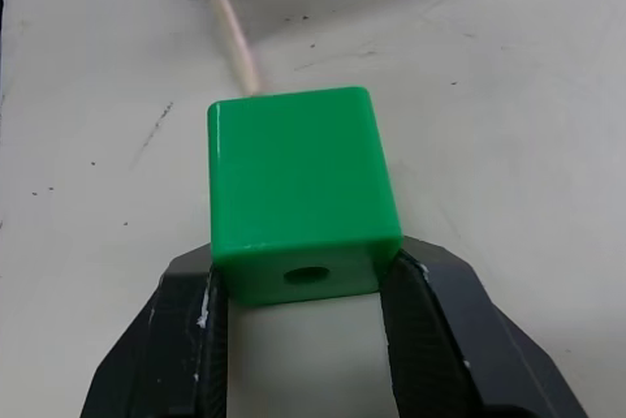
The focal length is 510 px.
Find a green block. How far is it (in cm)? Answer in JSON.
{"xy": [306, 225], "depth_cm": 7.9}
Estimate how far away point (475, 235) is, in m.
0.101
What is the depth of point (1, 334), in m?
0.107
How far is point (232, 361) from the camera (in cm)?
9.7
